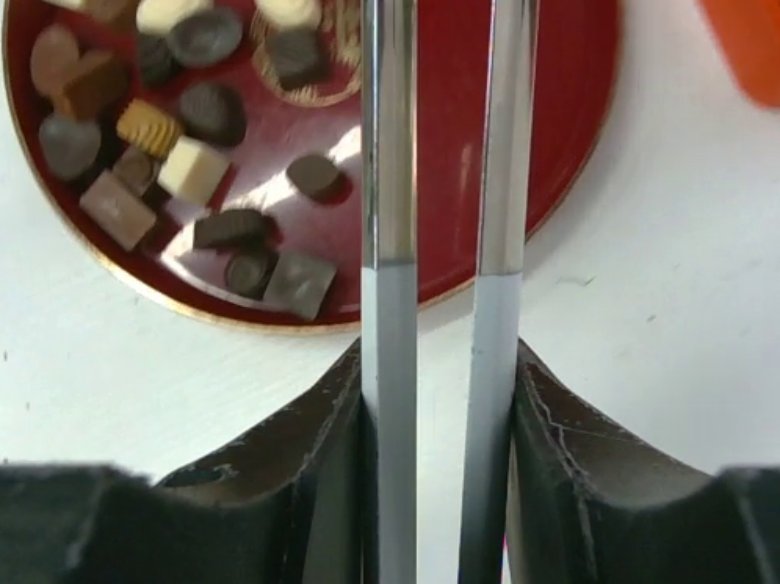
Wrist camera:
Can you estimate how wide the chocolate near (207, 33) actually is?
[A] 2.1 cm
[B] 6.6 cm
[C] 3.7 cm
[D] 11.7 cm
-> C
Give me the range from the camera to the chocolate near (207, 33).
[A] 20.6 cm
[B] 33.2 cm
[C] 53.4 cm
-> B
